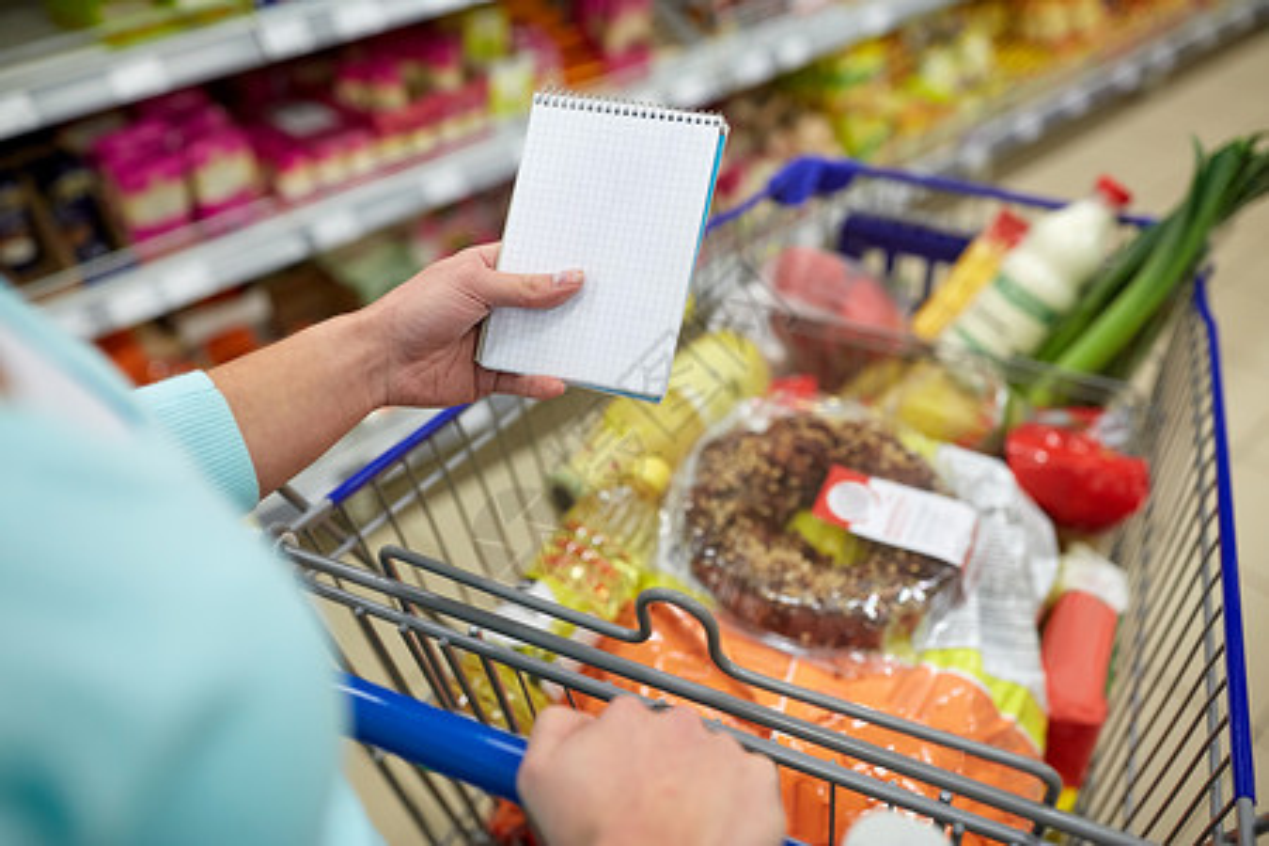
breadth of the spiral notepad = 4 in.
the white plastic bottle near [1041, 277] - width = 3 in.
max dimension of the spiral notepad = 6 in.
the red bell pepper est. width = 3 in.
